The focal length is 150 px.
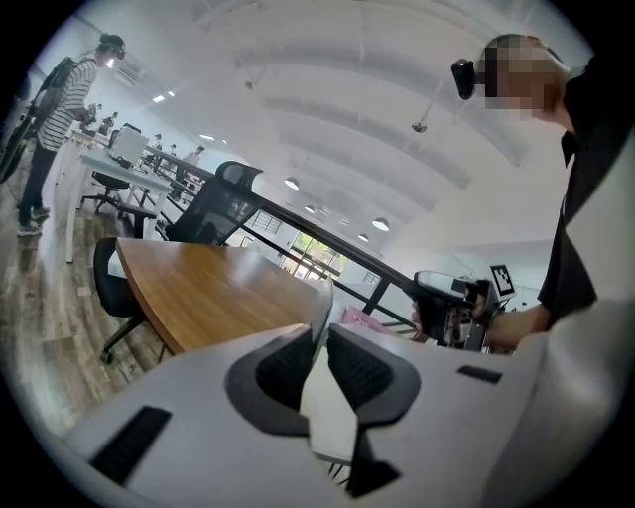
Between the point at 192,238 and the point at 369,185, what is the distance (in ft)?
15.686

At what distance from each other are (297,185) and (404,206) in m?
3.436

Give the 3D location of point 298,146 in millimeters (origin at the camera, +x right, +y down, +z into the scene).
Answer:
(-608, -3463, 4265)

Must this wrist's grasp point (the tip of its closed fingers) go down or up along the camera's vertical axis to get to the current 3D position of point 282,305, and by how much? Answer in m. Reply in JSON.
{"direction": "down", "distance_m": 0.095}

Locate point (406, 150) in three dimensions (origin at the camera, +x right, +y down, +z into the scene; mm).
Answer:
(1956, -2250, 2629)

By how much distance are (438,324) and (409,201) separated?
4.822m

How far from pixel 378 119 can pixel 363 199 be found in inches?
118.19

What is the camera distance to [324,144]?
3717mm

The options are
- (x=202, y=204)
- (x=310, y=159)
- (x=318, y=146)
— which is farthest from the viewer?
(x=310, y=159)

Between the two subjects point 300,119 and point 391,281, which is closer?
point 391,281

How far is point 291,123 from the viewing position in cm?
340.7

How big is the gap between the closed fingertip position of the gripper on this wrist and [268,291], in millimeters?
374

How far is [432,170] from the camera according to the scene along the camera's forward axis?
2.644 metres

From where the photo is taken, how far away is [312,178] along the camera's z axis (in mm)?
5579

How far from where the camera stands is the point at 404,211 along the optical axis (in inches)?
175.62

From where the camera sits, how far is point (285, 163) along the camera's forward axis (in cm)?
530.3

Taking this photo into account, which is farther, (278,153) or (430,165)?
(278,153)

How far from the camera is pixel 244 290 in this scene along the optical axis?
1.207 ft

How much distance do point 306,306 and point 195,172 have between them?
1.421m

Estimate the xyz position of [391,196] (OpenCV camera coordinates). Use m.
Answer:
(2.319, -1.744, 4.246)

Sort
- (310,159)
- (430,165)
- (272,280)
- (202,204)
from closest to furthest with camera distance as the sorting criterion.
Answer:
(272,280) < (202,204) < (430,165) < (310,159)

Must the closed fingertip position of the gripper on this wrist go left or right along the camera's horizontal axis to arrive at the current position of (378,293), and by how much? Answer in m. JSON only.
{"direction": "right", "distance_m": 0.350}

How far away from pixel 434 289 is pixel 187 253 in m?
0.561

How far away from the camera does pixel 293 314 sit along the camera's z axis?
0.392m

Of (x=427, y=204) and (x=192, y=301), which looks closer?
(x=192, y=301)

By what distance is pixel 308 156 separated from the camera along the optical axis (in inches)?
177.95

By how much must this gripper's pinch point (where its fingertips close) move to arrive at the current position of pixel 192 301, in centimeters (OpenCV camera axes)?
(-23.3, 3.4, 11.0)
